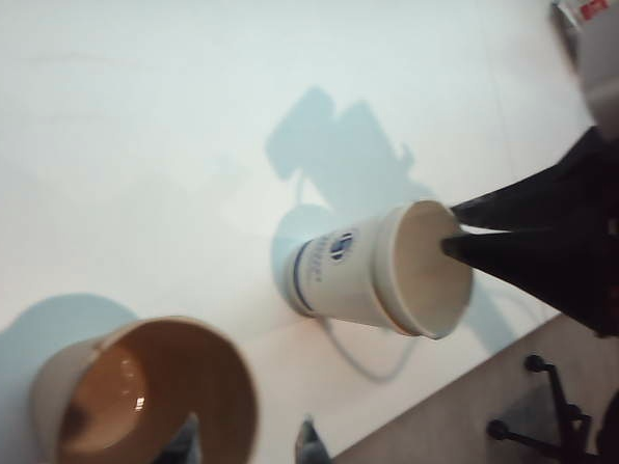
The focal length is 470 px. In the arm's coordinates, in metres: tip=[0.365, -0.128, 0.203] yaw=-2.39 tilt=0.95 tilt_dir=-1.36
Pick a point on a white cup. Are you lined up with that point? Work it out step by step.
White cup: at (380, 272)
Where the gripper would land, going straight down: (66, 398)
Offset right in the image ≈ 0.122 m
Offset up in the image ≈ 0.064 m
Image right, in the arm's axes = (cos(yaw), sin(yaw)) = (cos(-2.39), sin(-2.39)) = (-0.731, -0.683)
Image up, in the arm's axes = (-sin(yaw), cos(yaw)) = (0.683, -0.731)
Move = offset right × image right + offset up × image up = 0.122 × (-0.731, -0.683) + 0.064 × (0.683, -0.731) = (-0.045, -0.130) m
Goal = tip + move = (0.365, -0.128) + (-0.045, -0.130) = (0.320, -0.258) m
Length of the move = √((-0.045)² + (-0.130)²) = 0.138 m
Lined up (within 0.02 m)? 0.138 ≥ 0.02, so no
